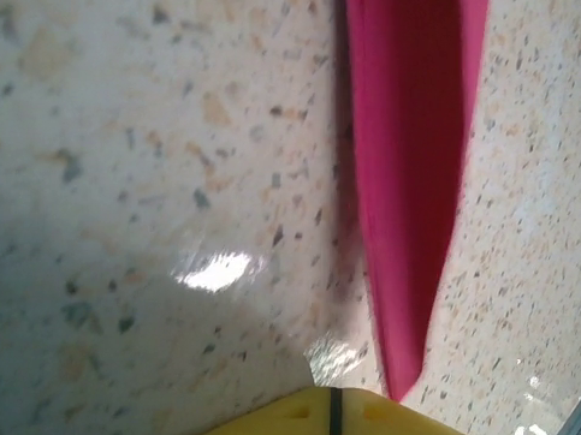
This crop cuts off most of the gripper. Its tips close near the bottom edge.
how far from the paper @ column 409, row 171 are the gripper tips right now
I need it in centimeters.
5.0 cm
